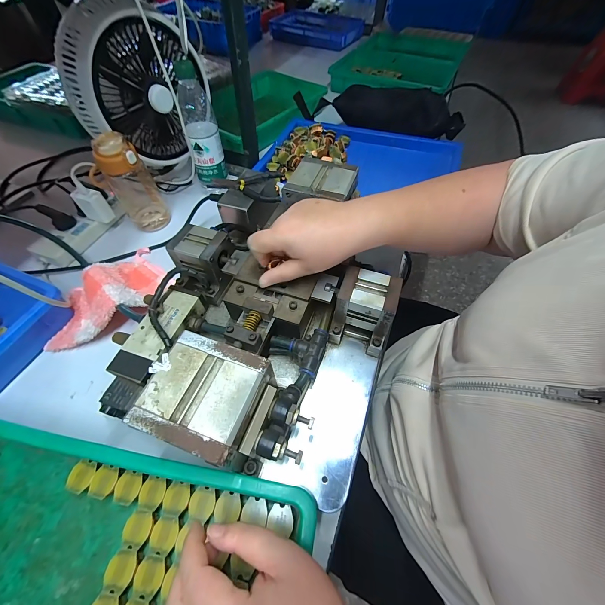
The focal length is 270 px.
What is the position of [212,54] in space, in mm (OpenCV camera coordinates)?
(-345, -945, 1041)

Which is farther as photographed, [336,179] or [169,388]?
[336,179]

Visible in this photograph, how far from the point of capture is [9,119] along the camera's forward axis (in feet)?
2.524

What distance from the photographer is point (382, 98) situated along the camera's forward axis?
65.5cm

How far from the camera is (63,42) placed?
15.57 inches

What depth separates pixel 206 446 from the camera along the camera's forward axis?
210 millimetres

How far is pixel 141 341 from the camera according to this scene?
0.328 meters

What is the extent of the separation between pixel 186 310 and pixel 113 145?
30.7 centimetres

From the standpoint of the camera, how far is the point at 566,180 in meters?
0.248

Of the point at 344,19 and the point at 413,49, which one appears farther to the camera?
the point at 344,19

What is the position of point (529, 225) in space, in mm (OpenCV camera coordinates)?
(233, -79, 281)

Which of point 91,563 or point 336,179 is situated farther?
point 336,179

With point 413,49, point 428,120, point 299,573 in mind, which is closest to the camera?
point 299,573

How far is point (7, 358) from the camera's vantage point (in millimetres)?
361

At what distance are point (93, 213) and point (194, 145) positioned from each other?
9.02 inches

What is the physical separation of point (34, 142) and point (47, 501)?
3.160ft

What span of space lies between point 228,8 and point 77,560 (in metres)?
0.722

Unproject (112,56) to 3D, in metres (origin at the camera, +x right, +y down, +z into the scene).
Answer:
(-0.292, -0.379, 0.421)

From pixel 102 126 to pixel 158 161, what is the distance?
0.327ft

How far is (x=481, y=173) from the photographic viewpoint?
0.321 m

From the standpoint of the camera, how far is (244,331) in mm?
294

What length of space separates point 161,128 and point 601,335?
0.676 metres

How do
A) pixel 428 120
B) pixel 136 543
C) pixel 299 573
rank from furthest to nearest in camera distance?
1. pixel 428 120
2. pixel 136 543
3. pixel 299 573
